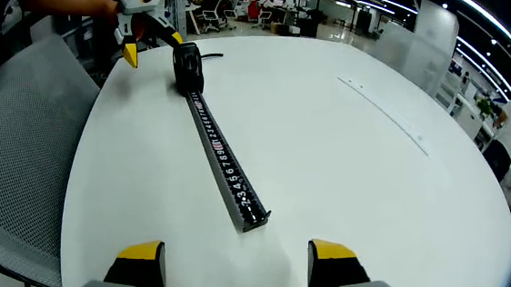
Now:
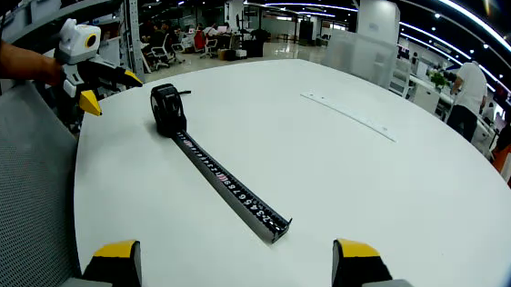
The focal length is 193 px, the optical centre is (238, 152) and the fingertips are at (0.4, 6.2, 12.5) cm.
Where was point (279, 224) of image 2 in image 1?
[257, 213]
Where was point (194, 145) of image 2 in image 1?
[203, 108]
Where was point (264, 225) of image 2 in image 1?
[239, 210]
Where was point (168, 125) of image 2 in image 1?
[184, 84]
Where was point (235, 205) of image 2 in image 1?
[218, 179]
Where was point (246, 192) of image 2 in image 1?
[236, 168]
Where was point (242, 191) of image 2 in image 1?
[232, 164]
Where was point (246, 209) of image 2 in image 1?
[228, 186]
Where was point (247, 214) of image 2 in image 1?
[227, 192]
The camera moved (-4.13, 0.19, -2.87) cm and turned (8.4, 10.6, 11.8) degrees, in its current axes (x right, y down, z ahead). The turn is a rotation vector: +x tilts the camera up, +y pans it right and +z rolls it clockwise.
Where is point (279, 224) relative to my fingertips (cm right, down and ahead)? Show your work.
Match in image 1: (257, 213)
Lens distortion: small
Without the rotation = (257, 213) rotated by (-8.4, -10.6, -11.8) degrees = (237, 243)
Disparity in x = 237 - 279 = -42 px
Pixels from centre = 237 - 238 = -1 px
Depth = (focal length * move right - pixels from centre * move ahead) / disparity = (193 * (-4.13) - (-1) * (-2.87)) / (-42) = (-797.09 - 2.87) / (-42) = -799.96 / (-42) = 19.0 cm
Right of the camera: about 4.4 cm
Down from the camera: about 7.6 cm
Offset = (right, down, depth) - fingertips = (4.4, 7.6, 19.0) - (0.4, 6.2, 12.5) = (4.0, 1.4, 6.5) cm
Would closing now pinch that exact spot? no
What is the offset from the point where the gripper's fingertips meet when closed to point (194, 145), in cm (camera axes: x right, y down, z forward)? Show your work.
Match in image 1: (203, 108)
Lens distortion: small
Without the rotation = (203, 108) rotated by (-8.4, -10.6, -11.8) degrees = (160, 147)
Disparity in x = 160 - 194 = -34 px
Pixels from centre = 160 - 238 = -78 px
Depth = (focal length * move right - pixels from centre * move ahead) / disparity = (193 * (-4.13) - (-78) * (-2.87)) / (-34) = (-797.09 - 223.86) / (-34) = -1020.95 / (-34) = 30.0 cm
Right of the camera: about -7.0 cm
Down from the camera: about -1.1 cm
Offset = (right, down, depth) - fingertips = (-7.0, -1.1, 30.0) - (0.4, 6.2, 12.5) = (-7.4, -7.3, 17.5) cm
Would closing now pinch that exact spot? no
